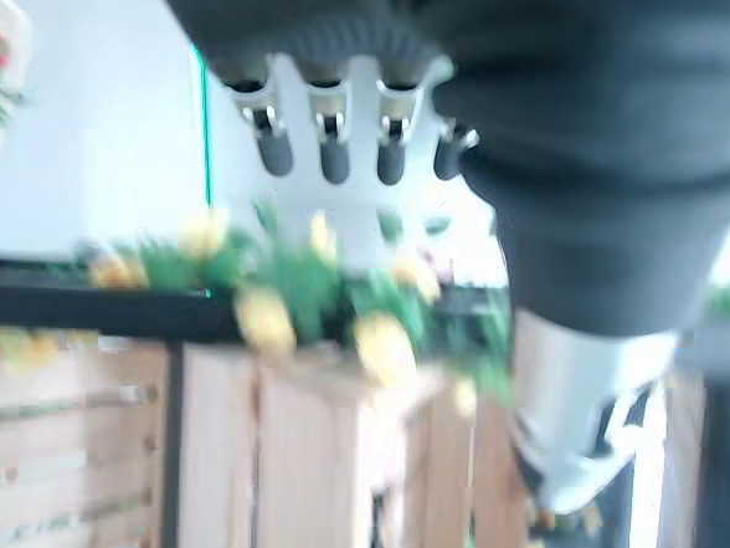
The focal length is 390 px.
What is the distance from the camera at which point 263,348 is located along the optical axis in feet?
0.675

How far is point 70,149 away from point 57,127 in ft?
0.154

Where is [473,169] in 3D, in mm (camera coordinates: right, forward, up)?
(21, 75, 20)

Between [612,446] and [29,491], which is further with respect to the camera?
[29,491]

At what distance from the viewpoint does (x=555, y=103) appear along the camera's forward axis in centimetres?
5.2

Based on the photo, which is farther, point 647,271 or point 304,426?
point 304,426

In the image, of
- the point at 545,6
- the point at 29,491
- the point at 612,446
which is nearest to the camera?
the point at 545,6

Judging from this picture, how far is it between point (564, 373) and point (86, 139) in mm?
1118

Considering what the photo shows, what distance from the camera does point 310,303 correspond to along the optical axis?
213 mm

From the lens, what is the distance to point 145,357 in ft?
1.741

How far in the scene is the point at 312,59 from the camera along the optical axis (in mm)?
89

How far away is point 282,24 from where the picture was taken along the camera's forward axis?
7.8 centimetres

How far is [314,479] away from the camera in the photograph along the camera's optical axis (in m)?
0.181

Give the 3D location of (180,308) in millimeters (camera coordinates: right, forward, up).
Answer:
(-105, 229, -20)

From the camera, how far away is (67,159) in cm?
89.4

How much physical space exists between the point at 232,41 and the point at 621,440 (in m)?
0.143

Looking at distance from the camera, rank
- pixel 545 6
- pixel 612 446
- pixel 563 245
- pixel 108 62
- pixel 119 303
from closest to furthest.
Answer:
pixel 545 6 → pixel 563 245 → pixel 612 446 → pixel 119 303 → pixel 108 62

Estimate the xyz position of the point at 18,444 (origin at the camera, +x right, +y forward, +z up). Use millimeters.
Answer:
(-410, 472, -202)

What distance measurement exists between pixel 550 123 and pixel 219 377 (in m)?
0.199

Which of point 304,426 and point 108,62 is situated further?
point 108,62

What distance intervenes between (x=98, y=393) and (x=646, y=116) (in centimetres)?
61.8

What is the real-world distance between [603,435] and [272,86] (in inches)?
5.79

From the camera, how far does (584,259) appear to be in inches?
2.63
